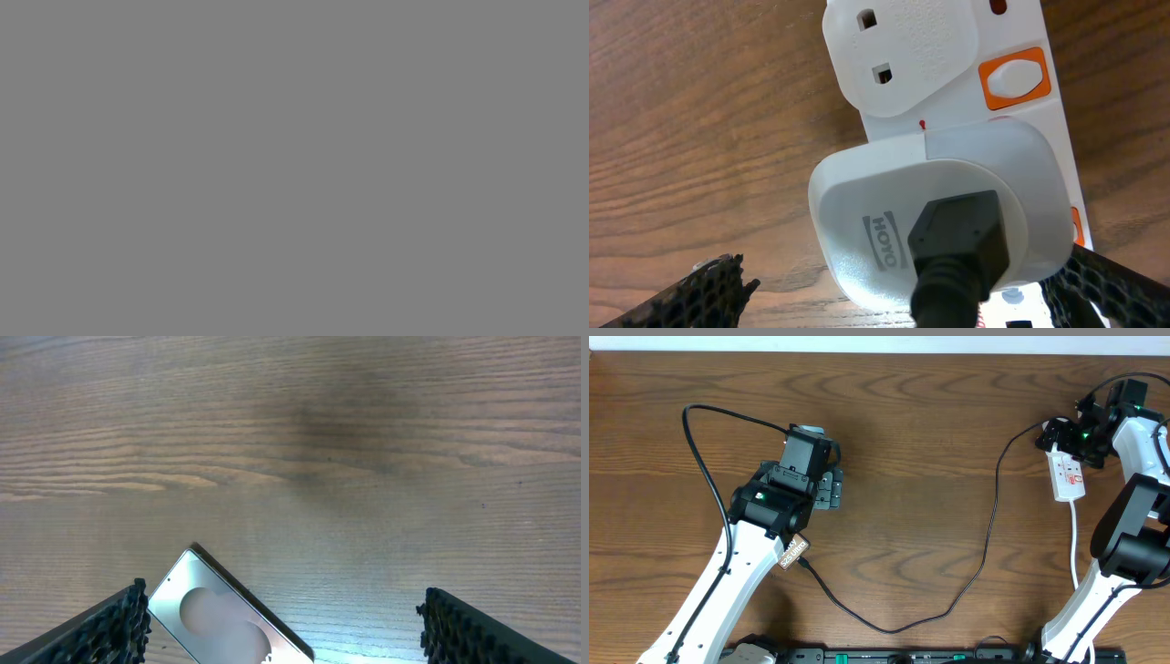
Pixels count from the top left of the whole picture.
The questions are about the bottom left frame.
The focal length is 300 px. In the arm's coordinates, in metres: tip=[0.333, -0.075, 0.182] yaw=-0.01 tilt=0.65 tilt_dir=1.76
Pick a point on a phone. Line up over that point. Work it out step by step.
Phone: at (227, 618)
Spot straight below the gripper: (320, 572)
Gap right in the image ~ -0.090 m
Gap up in the image ~ -0.045 m
Image right, in the arm's axes = (cos(yaw), sin(yaw)) = (cos(-0.01), sin(-0.01)) = (1.000, -0.010)
Image up, in the arm's axes = (-sin(yaw), cos(yaw)) = (0.010, 1.000)
Move = gap right * image right + gap up * image up = -0.090 * (1.000, -0.010) + (-0.045) * (0.010, 1.000) = (-0.090, -0.044) m
Target = tip + move = (0.333, -0.075) + (-0.090, -0.044) = (0.243, -0.119) m
Length of the move = sqrt((-0.090)**2 + (-0.044)**2) = 0.100 m
Lined up before the move (within 0.02 m)? 0.100 >= 0.02, so no
